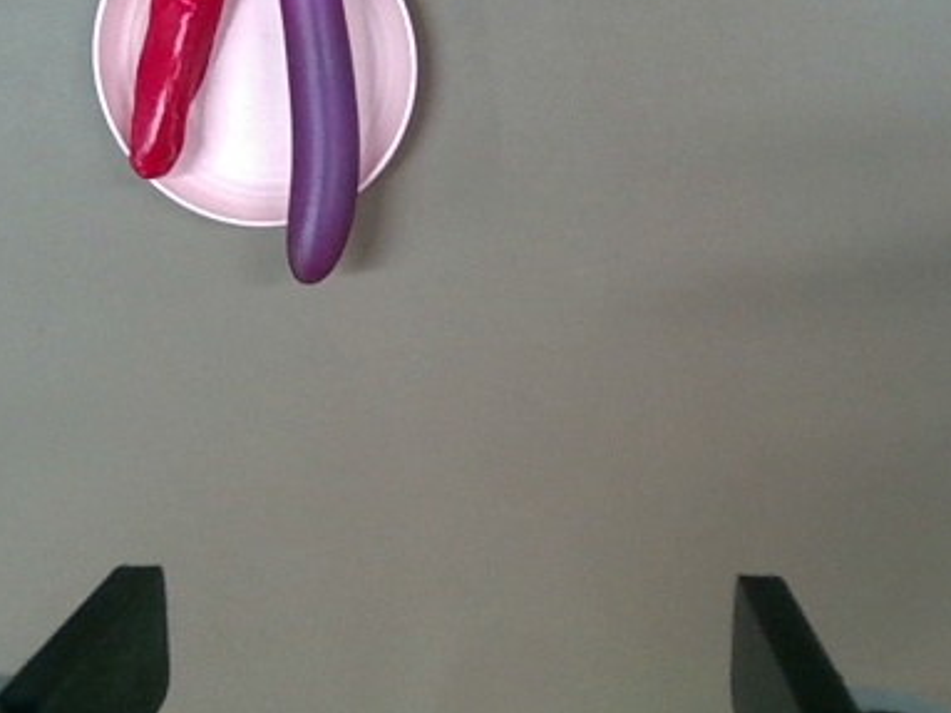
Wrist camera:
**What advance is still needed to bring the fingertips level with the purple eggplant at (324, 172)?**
Approx. 39.5 cm.

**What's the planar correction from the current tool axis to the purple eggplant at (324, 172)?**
Go 9.8 cm left and 8.3 cm up.

